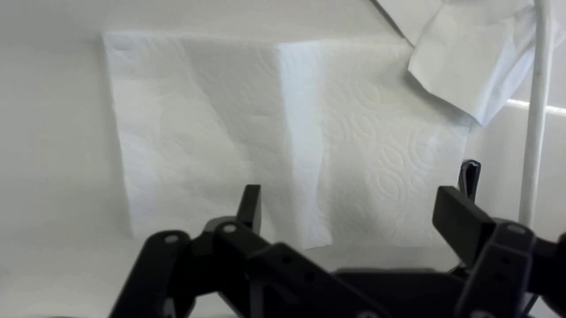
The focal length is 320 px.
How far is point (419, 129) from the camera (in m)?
0.263
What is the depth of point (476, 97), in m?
0.254
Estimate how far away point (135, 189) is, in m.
0.271
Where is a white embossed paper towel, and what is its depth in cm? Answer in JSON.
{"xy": [303, 118], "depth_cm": 25.5}
